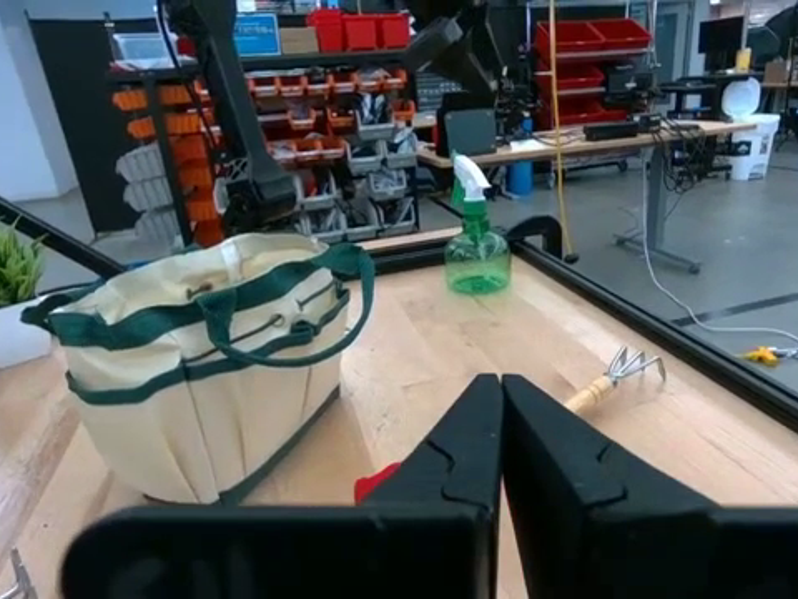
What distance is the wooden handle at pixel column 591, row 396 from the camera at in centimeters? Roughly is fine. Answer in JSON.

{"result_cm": 43}

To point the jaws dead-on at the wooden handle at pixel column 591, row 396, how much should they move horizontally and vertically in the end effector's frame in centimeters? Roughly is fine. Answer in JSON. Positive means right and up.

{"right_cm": 11, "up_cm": -16}

